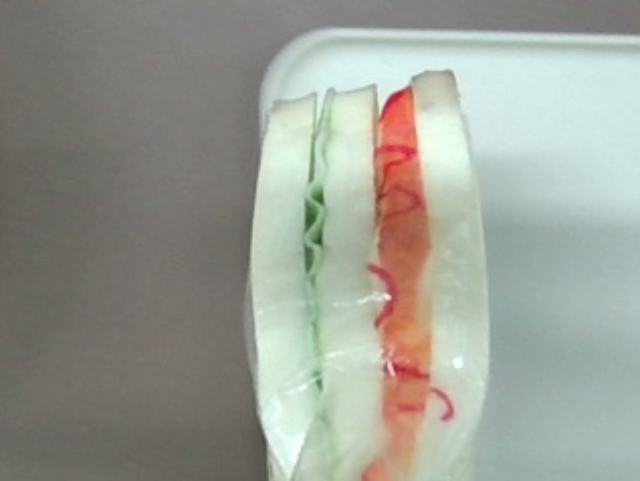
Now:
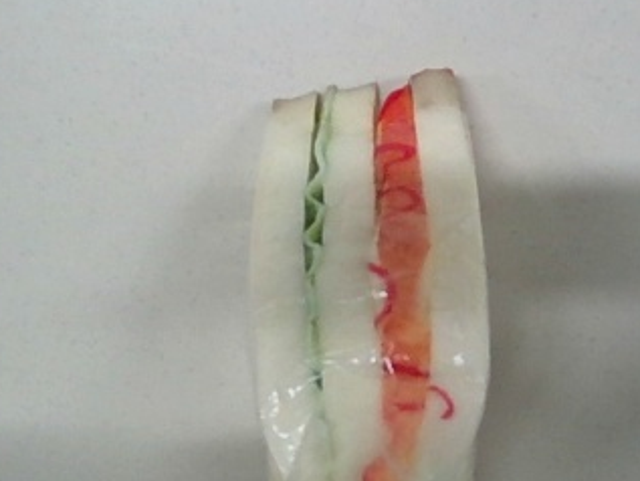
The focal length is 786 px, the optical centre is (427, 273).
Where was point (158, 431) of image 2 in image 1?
[490, 378]
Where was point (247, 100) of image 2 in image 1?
[571, 192]
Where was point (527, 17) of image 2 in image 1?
out of view
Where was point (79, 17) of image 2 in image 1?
[485, 143]
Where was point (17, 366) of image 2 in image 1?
hidden
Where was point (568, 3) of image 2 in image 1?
out of view
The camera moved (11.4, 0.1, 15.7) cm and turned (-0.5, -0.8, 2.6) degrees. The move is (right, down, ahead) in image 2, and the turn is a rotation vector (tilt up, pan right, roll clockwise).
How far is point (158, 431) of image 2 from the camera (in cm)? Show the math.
Match in image 1: (490, 378)
Lens distortion: small
Corrected for the turn = (490, 378) rotated by (0.5, 0.8, -2.6) degrees = (506, 368)
Parallax in x = 506 - 158 = 348 px
Pixels from centre = 506 - 427 = 79 px
Depth = (focal length * move right - pixels from centre * move ahead) / parallax = (786 * 11.4 - 79 * 15.7) / 348 = (8960.4 - 1240.3) / 348 = 7720.1 / 348 = 22.2 cm
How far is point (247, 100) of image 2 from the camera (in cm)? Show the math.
Match in image 1: (571, 192)
Lens distortion: small
Corrected for the turn = (571, 192) rotated by (0.5, 0.8, -2.6) degrees = (579, 178)
Parallax in x = 579 - 247 = 332 px
Pixels from centre = 579 - 427 = 152 px
Depth = (focal length * move right - pixels from centre * move ahead) / parallax = (786 * 11.4 - 152 * 15.7) / 332 = (8960.4 - 2386.4) / 332 = 6574 / 332 = 19.8 cm
